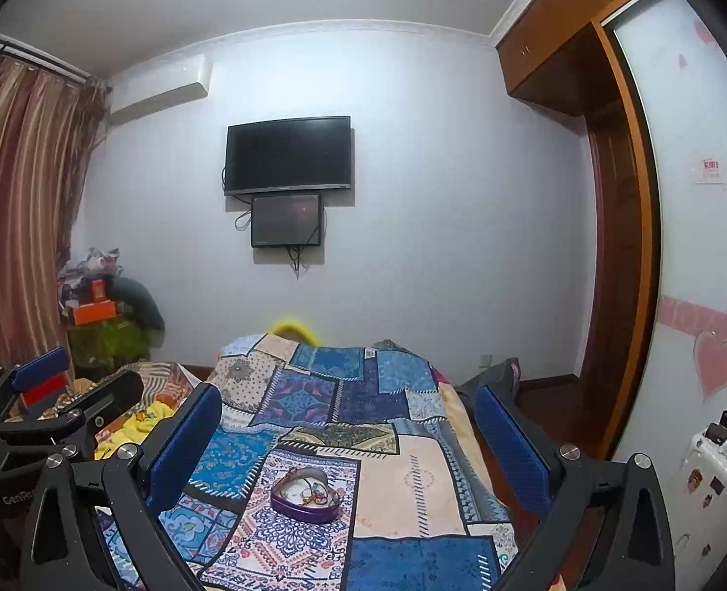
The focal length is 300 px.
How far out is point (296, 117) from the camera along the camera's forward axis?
60.43 inches

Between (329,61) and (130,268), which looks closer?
(329,61)

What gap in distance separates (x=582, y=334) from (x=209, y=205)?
269.6 cm

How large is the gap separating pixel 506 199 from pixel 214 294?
1.871m

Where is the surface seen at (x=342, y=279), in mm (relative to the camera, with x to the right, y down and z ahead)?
(-116, -89, 1699)

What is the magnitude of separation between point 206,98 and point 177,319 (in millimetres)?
1480

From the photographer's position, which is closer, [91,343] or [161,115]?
[91,343]

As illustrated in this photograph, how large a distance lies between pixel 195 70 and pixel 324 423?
6.890ft

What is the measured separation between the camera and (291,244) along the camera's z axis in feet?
5.198

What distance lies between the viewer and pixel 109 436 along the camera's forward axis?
0.541m

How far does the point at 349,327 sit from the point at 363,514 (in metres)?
1.389

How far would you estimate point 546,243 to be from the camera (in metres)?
1.702

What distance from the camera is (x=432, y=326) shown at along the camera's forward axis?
1.763 m

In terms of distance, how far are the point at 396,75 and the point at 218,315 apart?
6.100 feet

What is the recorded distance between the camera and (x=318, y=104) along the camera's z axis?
5.004 feet

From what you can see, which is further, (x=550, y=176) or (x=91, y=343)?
(x=550, y=176)

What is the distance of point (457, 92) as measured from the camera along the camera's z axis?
1.530 meters

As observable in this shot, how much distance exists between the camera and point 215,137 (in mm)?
1529

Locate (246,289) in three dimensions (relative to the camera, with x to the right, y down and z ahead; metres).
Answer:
(-0.683, -0.038, 1.687)

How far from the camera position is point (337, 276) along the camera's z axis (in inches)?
66.69

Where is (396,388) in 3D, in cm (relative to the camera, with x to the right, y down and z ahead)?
(10.4, 28.4, 89.9)
